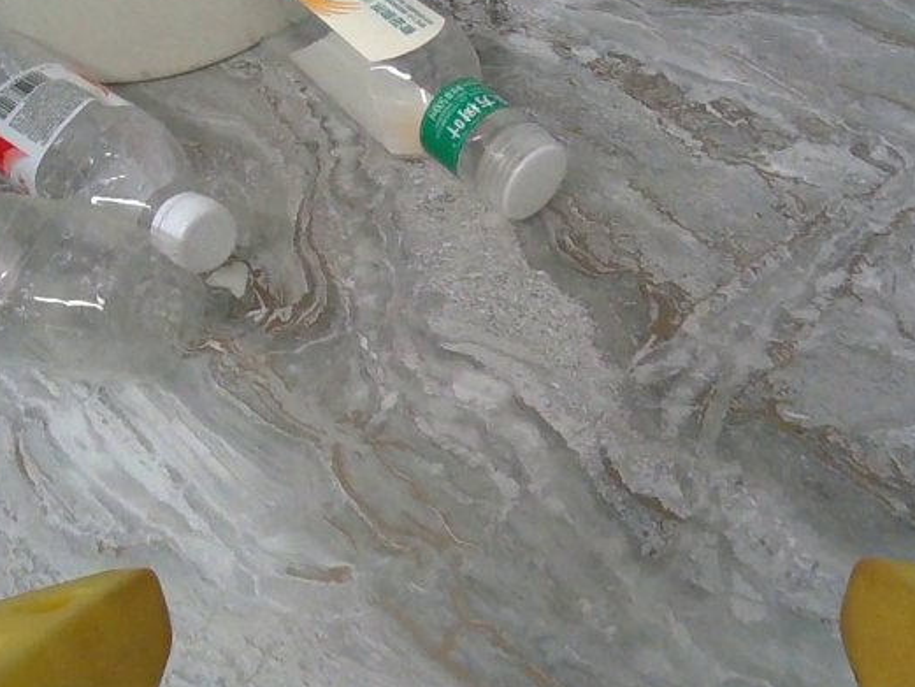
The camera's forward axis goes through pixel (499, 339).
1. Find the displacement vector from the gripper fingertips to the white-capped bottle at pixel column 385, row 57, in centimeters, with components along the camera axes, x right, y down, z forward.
[-5.2, -16.2, 21.2]
